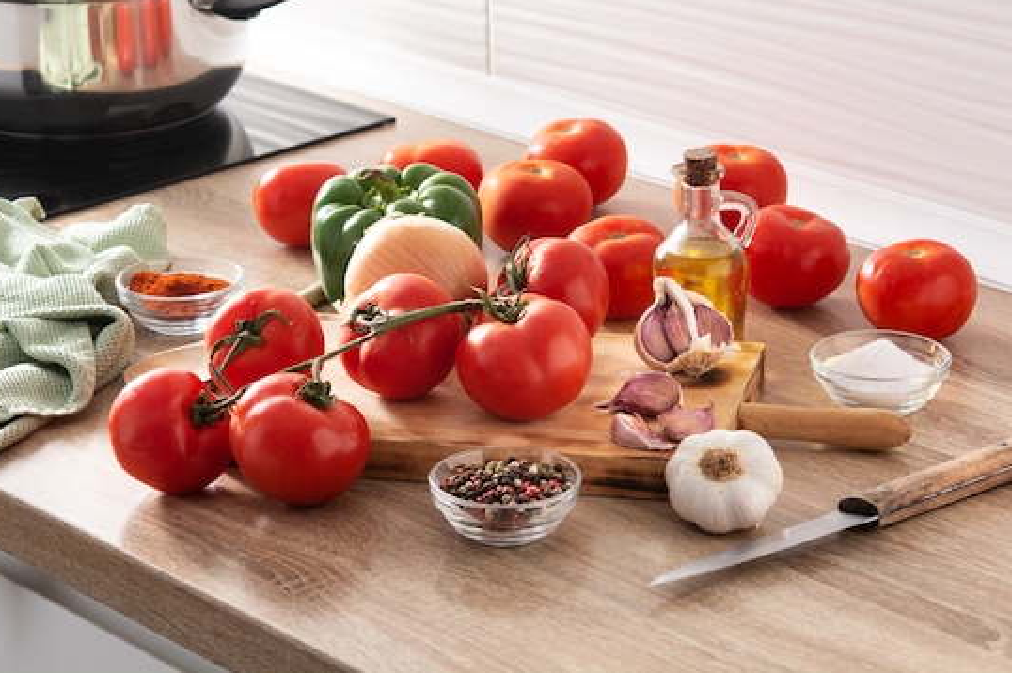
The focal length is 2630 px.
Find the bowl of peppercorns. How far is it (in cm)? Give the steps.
Location: (505, 493)
Opposite edges: (431, 493), (578, 493)
Size in the image = 578 − 431 = 147 px
Physical size ≈ 7.1 cm
Depth = focal length × physical size / size in the image = 2630 × 7.1 / 147 = 127.0 cm
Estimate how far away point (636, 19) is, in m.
1.799
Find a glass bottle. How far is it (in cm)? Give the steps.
Location: (710, 237)
Opposite edges: (696, 149), (734, 337)
Size in the image = √((734 − 696)² + (337 − 149)²) = 192 px
Physical size ≈ 10.4 cm
Depth = focal length × physical size / size in the image = 2630 × 10.4 / 192 = 142.5 cm
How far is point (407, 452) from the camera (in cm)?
133.4
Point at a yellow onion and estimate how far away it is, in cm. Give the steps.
Location: (418, 256)
Opposite edges: (354, 252), (484, 260)
Size in the image = √((484 − 354)² + (260 − 252)²) = 130 px
Physical size ≈ 7.1 cm
Depth = focal length × physical size / size in the image = 2630 × 7.1 / 130 = 143.6 cm
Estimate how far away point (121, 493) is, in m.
1.340
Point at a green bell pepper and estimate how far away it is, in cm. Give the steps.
Location: (377, 203)
Opposite edges: (311, 237), (467, 181)
Size in the image = √((467 − 311)² + (237 − 181)²) = 166 px
Physical size ≈ 9.6 cm
Depth = focal length × physical size / size in the image = 2630 × 9.6 / 166 = 152.1 cm
